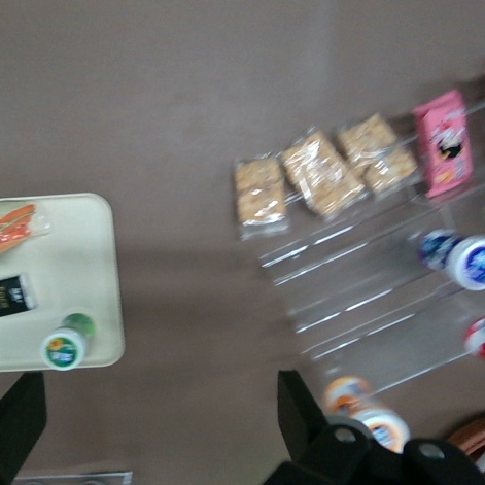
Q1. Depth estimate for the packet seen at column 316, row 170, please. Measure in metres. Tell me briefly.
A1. About 0.540 metres from the camera.

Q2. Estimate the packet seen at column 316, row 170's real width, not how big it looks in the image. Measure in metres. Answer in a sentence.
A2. It's about 0.070 metres across.

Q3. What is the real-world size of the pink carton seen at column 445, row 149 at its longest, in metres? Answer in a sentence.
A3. I'd say 0.117 metres.

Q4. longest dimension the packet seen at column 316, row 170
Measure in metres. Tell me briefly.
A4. Around 0.111 metres long.

